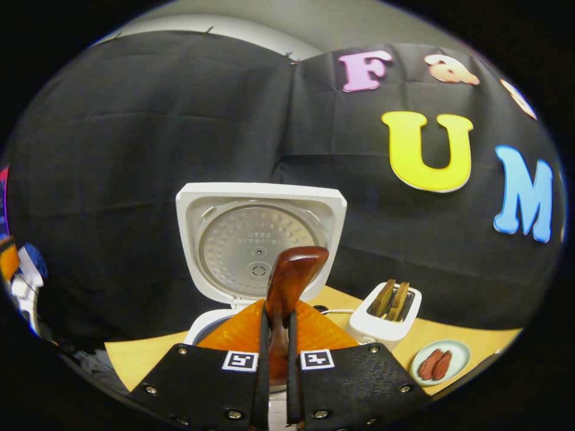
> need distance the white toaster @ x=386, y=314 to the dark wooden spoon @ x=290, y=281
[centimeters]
They're about 34.6 cm apart.
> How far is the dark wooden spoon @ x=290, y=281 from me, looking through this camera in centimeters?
It's roughly 9.5 cm from the lens.
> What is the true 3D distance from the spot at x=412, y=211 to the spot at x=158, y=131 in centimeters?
It comes to 111.2 cm.
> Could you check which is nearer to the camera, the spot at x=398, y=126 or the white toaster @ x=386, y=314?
The white toaster @ x=386, y=314, by the look of it.
